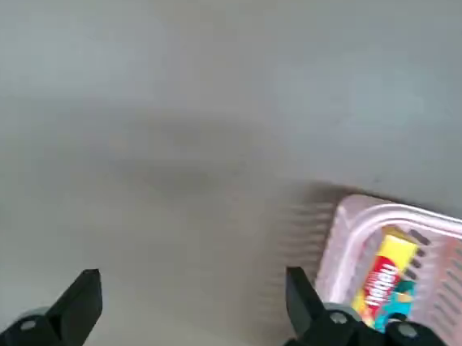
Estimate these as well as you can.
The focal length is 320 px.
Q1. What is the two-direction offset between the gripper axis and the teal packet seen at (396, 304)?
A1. right 25.7 cm; down 17.3 cm

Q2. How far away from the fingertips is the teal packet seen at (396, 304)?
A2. 39.9 cm

